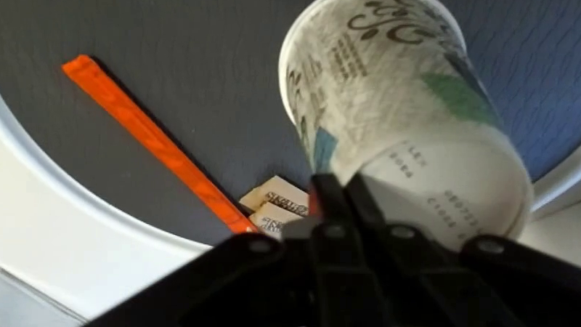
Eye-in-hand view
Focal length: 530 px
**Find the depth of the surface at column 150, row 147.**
The surface at column 150, row 147 lies at roughly 395 mm from the camera.

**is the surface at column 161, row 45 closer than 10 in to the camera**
Nope

